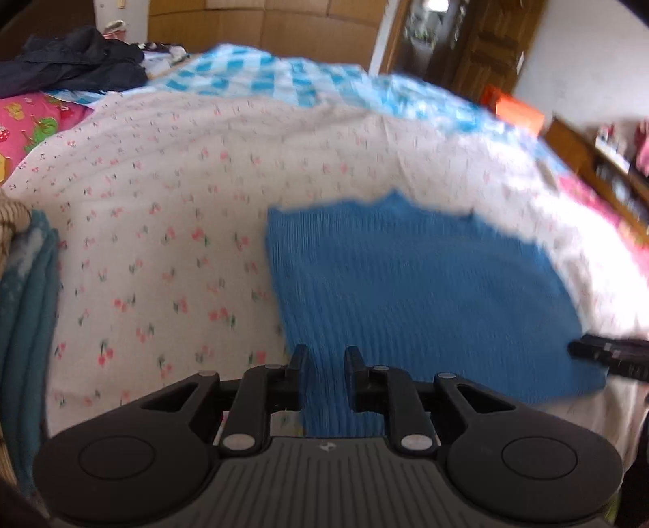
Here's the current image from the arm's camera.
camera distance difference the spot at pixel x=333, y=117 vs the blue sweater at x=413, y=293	252mm
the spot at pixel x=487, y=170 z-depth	459mm
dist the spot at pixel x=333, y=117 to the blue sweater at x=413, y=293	398mm
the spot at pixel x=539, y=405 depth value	184mm
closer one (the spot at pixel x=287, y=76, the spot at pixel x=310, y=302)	the spot at pixel x=310, y=302
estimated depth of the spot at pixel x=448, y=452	55mm
